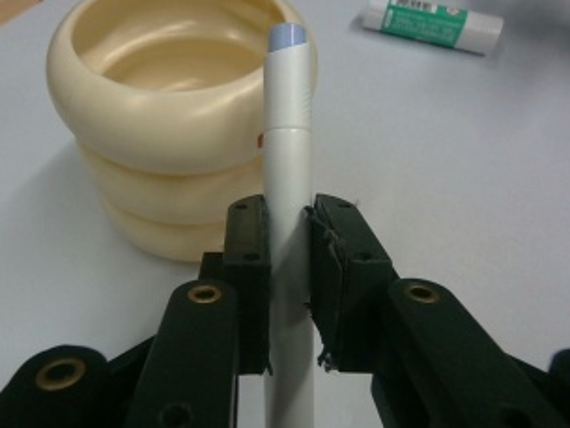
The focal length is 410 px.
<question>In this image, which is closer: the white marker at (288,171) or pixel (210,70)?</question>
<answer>white marker at (288,171)</answer>
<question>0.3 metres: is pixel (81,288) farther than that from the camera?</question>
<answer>no</answer>
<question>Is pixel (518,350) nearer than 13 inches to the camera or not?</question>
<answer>yes</answer>
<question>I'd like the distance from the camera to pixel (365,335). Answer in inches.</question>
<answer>3.1</answer>
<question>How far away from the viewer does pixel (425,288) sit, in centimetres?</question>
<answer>7.6</answer>
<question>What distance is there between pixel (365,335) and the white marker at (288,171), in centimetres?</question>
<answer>3.9</answer>
